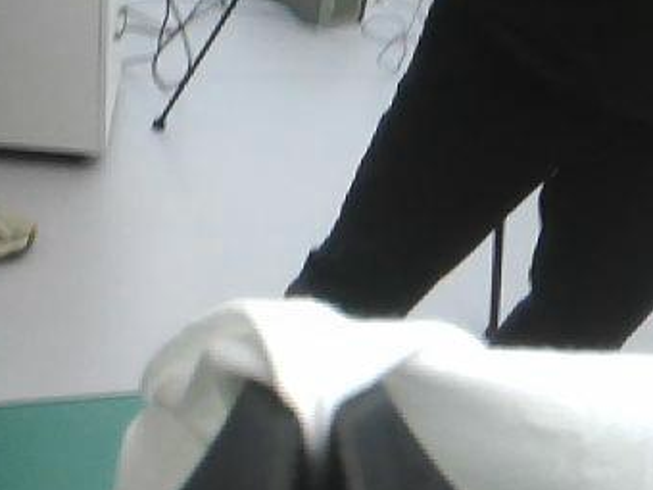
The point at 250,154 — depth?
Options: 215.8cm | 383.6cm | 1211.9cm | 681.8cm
215.8cm
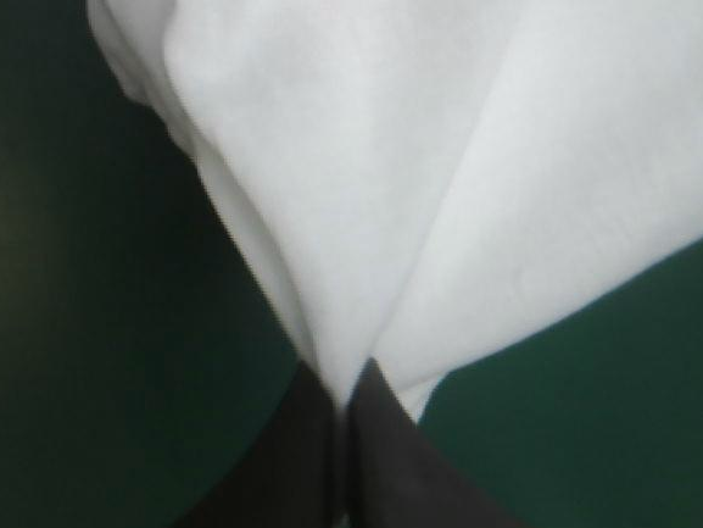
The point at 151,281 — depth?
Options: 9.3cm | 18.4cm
18.4cm
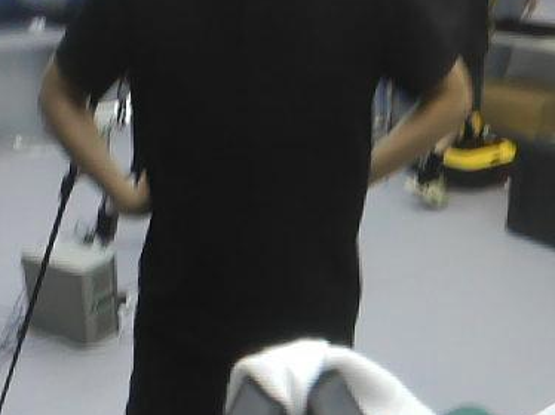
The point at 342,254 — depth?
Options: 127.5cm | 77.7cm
127.5cm
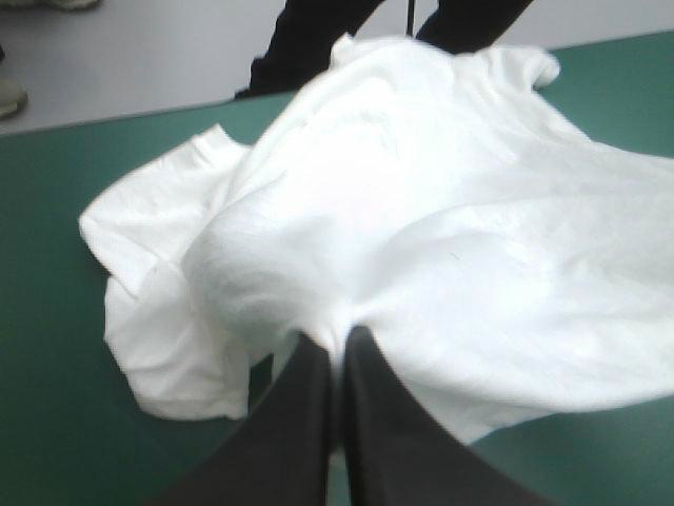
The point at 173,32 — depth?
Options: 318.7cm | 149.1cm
149.1cm
